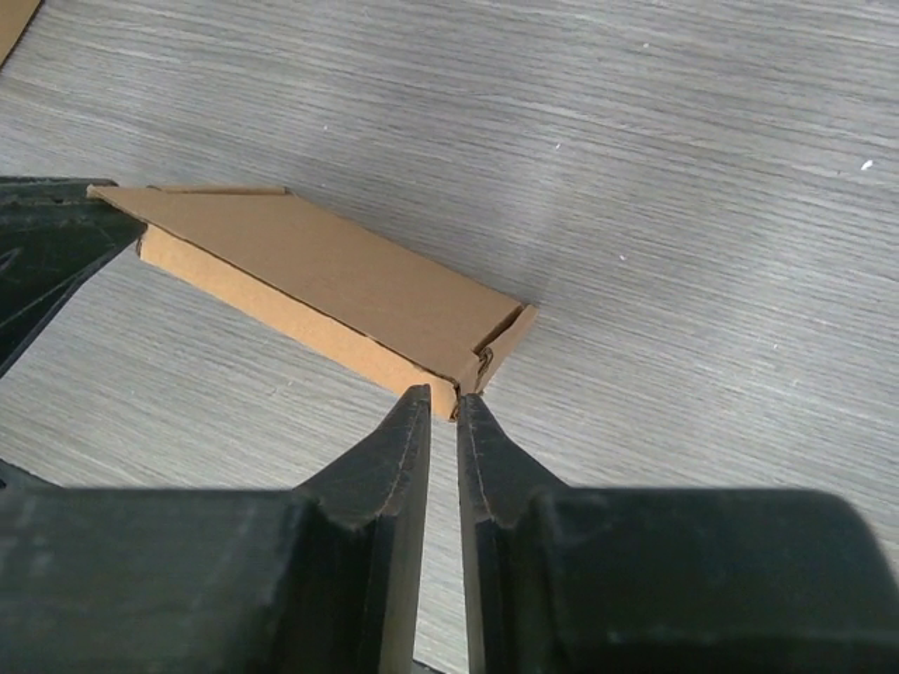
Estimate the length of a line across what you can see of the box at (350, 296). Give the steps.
Actual size ≈ 14.1 cm
Edge pixels: (117, 186), (498, 366)
Size in pixels = √((498 - 117)² + (366 - 186)²) = 421 px
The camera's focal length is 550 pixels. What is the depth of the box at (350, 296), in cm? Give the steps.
Distance = focal length · actual size / size in pixels = 550 · 14.1 / 421 = 18.4 cm
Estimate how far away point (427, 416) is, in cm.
13.2
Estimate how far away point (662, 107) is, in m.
0.21
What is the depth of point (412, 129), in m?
0.24
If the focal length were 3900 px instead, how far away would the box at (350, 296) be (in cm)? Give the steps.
Distance = focal length · actual size / size in pixels = 3900 · 14.1 / 421 = 130.6 cm
